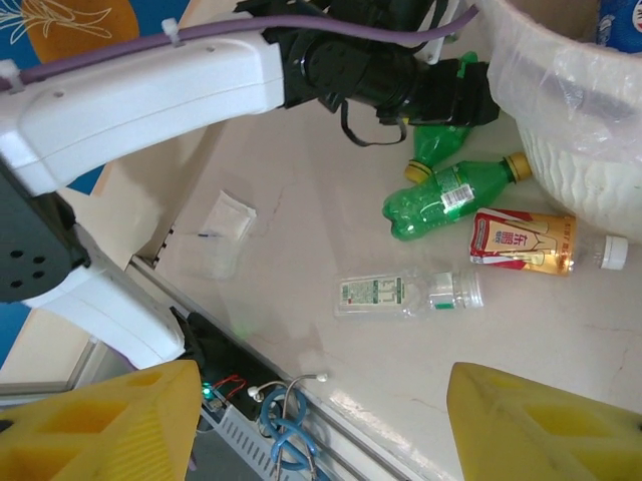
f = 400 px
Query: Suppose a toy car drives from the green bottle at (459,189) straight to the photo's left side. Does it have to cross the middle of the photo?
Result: yes
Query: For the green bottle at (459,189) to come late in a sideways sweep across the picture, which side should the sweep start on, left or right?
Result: left
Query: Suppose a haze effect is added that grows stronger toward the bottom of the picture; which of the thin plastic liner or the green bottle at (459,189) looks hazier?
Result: the green bottle
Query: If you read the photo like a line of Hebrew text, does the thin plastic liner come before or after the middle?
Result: before
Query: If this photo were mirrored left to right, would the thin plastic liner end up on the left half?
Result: yes
